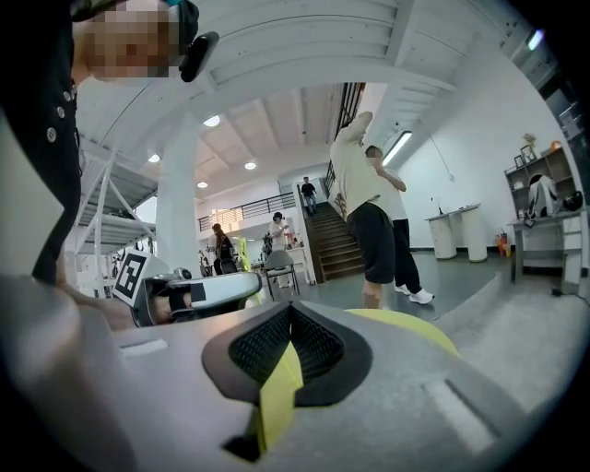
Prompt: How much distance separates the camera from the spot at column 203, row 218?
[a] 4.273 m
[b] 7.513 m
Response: [b] 7.513 m

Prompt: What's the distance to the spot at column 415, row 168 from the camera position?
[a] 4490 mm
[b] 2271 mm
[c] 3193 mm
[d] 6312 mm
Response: [b] 2271 mm

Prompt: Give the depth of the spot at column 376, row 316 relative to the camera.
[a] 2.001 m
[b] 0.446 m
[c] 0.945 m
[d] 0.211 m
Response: [b] 0.446 m

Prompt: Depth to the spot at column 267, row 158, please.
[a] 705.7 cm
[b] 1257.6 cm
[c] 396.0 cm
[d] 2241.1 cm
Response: [a] 705.7 cm

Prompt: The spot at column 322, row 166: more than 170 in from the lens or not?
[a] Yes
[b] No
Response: [a] Yes

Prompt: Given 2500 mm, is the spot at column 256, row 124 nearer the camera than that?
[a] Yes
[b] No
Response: [b] No

